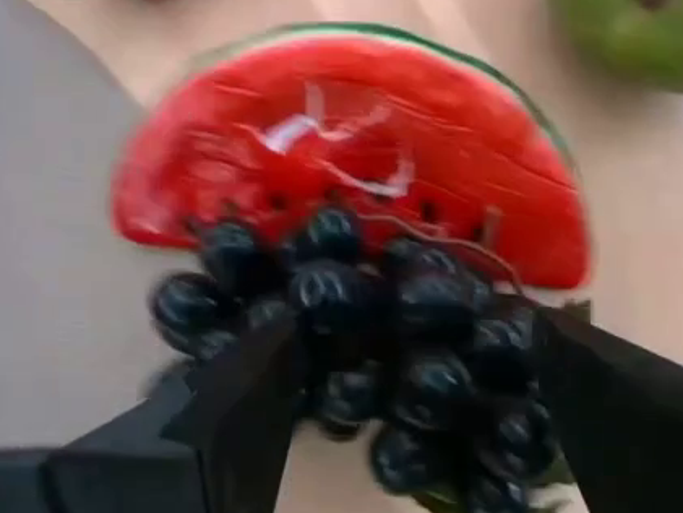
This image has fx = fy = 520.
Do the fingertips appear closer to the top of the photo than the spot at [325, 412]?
Yes.
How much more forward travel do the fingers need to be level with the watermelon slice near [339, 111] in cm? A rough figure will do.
6 cm.
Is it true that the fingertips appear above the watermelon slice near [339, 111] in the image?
No.
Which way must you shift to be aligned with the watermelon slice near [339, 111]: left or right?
Left.
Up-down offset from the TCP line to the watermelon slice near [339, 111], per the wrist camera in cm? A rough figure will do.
Up: 4 cm.
